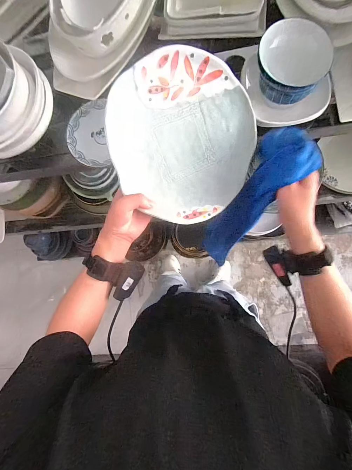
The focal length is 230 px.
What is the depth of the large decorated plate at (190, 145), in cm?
36.3
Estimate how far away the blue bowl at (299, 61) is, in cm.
42.9
